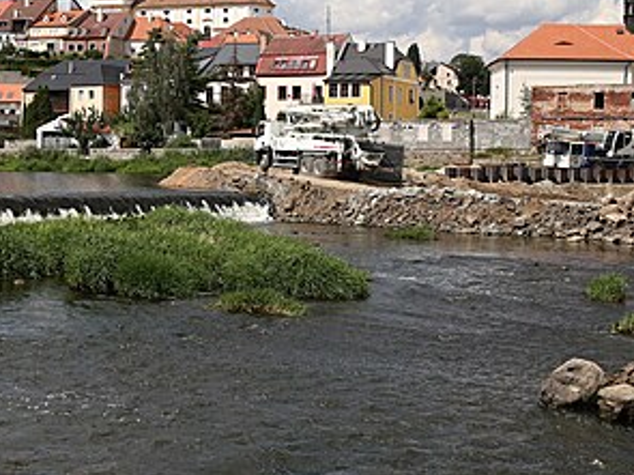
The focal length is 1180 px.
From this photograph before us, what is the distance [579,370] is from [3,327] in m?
10.5

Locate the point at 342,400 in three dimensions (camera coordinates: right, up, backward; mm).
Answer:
(364, -2349, -17065)

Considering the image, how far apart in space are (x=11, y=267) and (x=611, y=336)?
13642 mm

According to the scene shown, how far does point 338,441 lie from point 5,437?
13.7 ft

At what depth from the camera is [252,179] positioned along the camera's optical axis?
56734 mm

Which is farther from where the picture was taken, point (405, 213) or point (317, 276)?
point (405, 213)

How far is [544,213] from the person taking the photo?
147 ft

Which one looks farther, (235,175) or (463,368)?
(235,175)

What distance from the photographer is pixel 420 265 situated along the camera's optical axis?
111 feet

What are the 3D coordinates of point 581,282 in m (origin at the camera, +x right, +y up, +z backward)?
(6.73, -1.14, -30.55)

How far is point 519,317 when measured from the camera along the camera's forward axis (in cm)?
2480

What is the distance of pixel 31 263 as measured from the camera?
27.4 metres

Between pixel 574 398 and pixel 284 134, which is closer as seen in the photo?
pixel 574 398

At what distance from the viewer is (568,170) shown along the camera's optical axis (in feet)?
171

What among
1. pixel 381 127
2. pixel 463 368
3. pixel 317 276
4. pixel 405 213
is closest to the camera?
pixel 463 368

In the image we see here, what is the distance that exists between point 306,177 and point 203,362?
34926mm

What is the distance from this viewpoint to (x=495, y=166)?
182 feet

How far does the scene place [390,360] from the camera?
20.0 metres

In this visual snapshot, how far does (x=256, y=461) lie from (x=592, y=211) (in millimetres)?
32147

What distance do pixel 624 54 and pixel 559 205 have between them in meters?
37.8

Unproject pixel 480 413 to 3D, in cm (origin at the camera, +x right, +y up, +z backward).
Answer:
(224, -243, -1648)

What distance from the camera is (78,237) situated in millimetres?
28474

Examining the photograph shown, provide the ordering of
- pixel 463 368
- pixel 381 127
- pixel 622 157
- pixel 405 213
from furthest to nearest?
pixel 381 127, pixel 622 157, pixel 405 213, pixel 463 368
